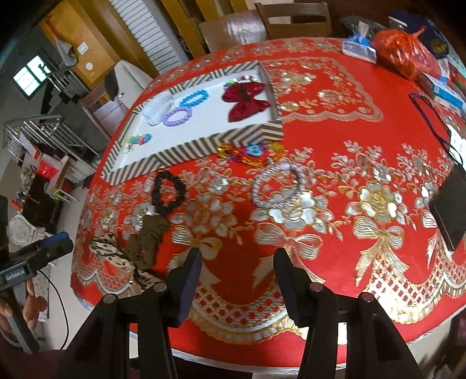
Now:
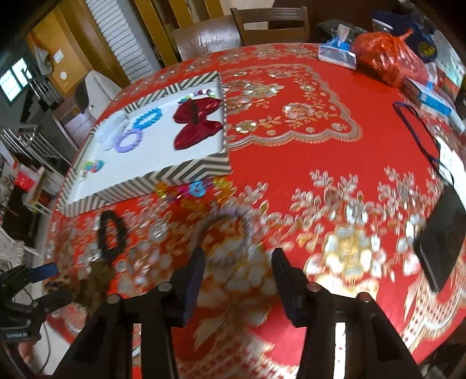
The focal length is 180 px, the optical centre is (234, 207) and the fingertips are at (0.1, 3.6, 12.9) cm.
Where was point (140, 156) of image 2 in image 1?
[193, 128]
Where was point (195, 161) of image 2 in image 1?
[256, 126]
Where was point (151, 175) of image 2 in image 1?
[216, 136]
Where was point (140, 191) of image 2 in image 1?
[199, 153]
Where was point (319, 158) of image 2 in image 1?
[350, 132]
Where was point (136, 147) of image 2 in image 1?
[187, 121]
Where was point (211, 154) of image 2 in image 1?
[269, 121]
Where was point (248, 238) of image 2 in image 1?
[301, 186]
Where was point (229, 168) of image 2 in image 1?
[282, 134]
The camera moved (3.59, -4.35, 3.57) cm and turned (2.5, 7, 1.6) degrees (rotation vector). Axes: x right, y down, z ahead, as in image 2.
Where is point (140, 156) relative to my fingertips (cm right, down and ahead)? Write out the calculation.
Same point in image 1: (193, 128)
Lens distortion: too large to triangulate
Estimated depth ≈ 24.3 cm
Right of the camera ≈ -14.6 cm
Down from the camera ≈ -7.7 cm
Offset = (right, down, depth) - fingertips = (-14.6, -7.7, 24.3) - (0.1, 3.6, 12.9) = (-14.7, -11.3, 11.4) cm
Between the fingers? no
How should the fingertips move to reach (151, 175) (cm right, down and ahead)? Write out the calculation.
Same point in image 1: (216, 136)
Lens distortion: too large to triangulate
Estimated depth ≈ 17.1 cm
Right of the camera ≈ -8.6 cm
Down from the camera ≈ -3.3 cm
Offset = (right, down, depth) - fingertips = (-8.6, -3.3, 17.1) - (0.1, 3.6, 12.9) = (-8.7, -6.9, 4.2) cm
Between the fingers? no
